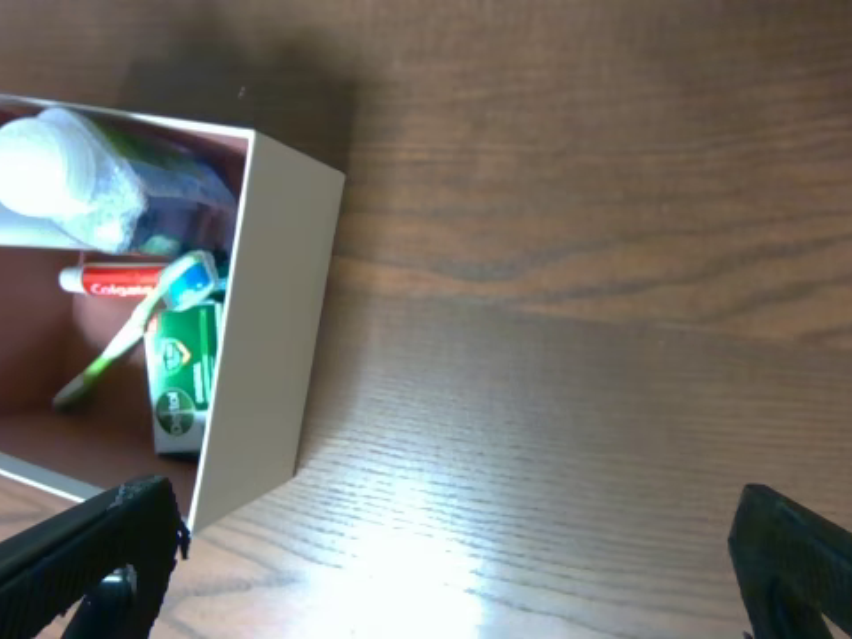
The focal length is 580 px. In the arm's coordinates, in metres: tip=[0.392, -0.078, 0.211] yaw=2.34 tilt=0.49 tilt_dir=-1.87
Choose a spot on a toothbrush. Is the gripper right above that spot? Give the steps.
Toothbrush: at (187, 284)
Going straight down, the gripper lands at: (552, 381)
Offset right in the picture ≈ -0.192 m
Offset up in the picture ≈ 0.051 m
Picture right, in the arm's axes = (cos(yaw), sin(yaw)) = (cos(2.34), sin(2.34)) = (-0.696, 0.718)
Picture up, in the arm's axes = (-sin(yaw), cos(yaw)) = (-0.718, -0.696)
Move = offset right · picture right + offset up · picture up = -0.192 · (-0.696, 0.718) + 0.051 · (-0.718, -0.696) = (0.097, -0.173) m
Target = tip + move = (0.392, -0.078) + (0.097, -0.173) = (0.489, -0.251) m
Distance to move = √(0.097² + (-0.173)²) = 0.198 m
Lined up (within 0.02 m)? 0.198 ≥ 0.02, so no
